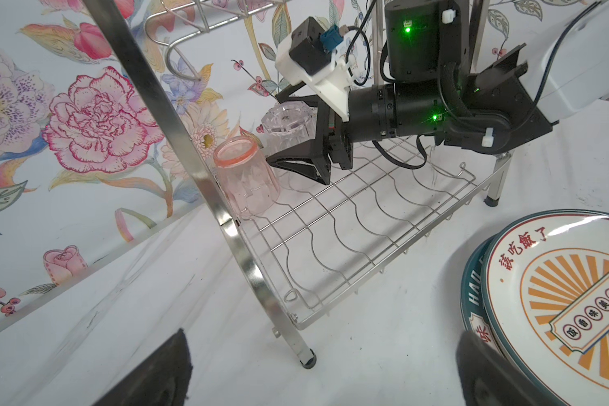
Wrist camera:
- distance left right from fingers to the green-rimmed plate seen at 470,293, in centimeters? Leave out the unit. Positive means left.
= -15.0
- In the direction the gripper is pointing, how far off is the green-rimmed plate seen at 470,293, in centimeters? Leave out the unit.
= 14.0
